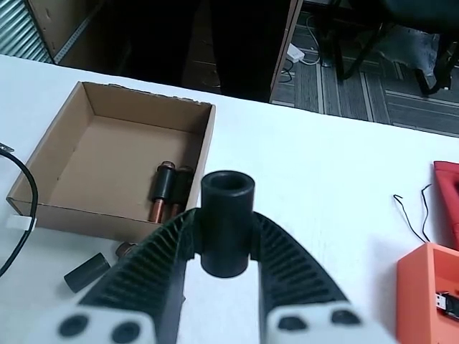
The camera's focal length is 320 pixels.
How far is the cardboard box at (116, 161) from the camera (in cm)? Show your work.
True size ≈ 15.8 cm
Edges: (102, 237), (131, 90)
Size in the image = √((131 − 102)² + (237 − 90)²) = 150 px
Distance from the camera = focal length × true size / size in the image = 320 × 15.8 / 150 = 33.7 cm
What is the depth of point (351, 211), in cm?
35.1
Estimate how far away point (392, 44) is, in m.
1.677
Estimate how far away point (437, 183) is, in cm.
38.5
